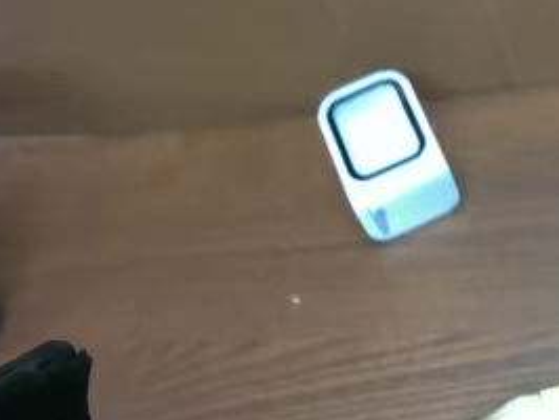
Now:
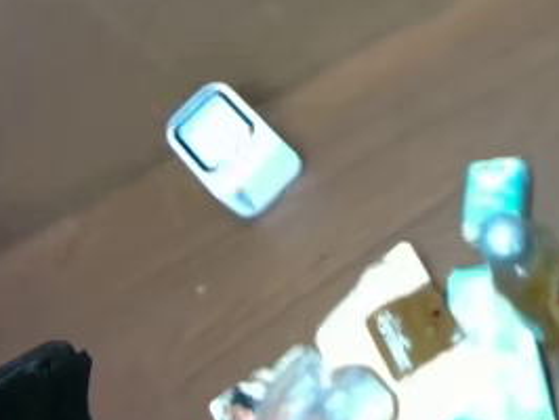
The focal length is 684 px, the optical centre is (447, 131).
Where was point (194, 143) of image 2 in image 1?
[348, 134]
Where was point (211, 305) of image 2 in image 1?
[303, 326]
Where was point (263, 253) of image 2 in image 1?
[383, 292]
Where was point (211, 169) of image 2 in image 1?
[359, 176]
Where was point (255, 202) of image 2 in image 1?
[391, 228]
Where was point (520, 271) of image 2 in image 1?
out of view
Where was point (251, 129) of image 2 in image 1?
[420, 147]
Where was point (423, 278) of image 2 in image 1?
out of view
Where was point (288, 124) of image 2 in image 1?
[455, 143]
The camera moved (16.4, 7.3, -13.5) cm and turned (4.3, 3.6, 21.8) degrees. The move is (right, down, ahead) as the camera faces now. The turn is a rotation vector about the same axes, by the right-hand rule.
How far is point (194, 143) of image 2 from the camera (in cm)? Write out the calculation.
Same point in image 1: (348, 134)
Lens distortion: small
With the camera's turn undone = (348, 134) rotated by (-4.3, -3.6, -21.8) degrees = (322, 230)
Parallax in x = 322 − 194 = 128 px
Pixels from centre = 322 − 447 = -125 px
Depth = (focal length × move right − pixels from centre × move ahead) / parallax = (684 × 16.4 − (-125) × (-13.5)) / 128 = (11217.6 − 1687.5) / 128 = 9530.1 / 128 = 74.5 cm
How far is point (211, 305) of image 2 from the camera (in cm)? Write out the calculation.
Same point in image 1: (303, 326)
Lens distortion: small
With the camera's turn undone = (303, 326) rotated by (-4.3, -3.6, -21.8) degrees = (350, 434)
Parallax in x = 350 − 211 = 139 px
Pixels from centre = 350 − 447 = -97 px
Depth = (focal length × move right − pixels from centre × move ahead) / parallax = (684 × 16.4 − (-97) × (-13.5)) / 139 = (11217.6 − 1309.5) / 139 = 9908.1 / 139 = 71.3 cm
